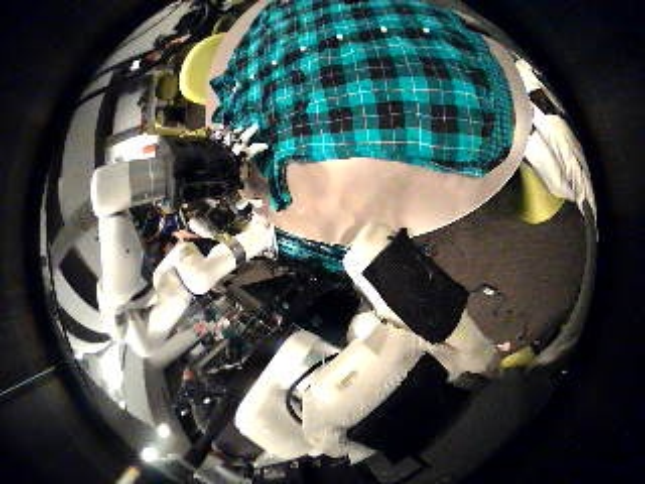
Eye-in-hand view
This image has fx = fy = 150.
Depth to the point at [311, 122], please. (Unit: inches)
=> 9.4
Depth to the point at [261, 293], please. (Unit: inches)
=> 17.5
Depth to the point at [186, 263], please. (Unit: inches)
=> 13.1
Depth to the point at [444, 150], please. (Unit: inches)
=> 6.0
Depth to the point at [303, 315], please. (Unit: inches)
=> 14.8
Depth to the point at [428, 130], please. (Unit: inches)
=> 6.0
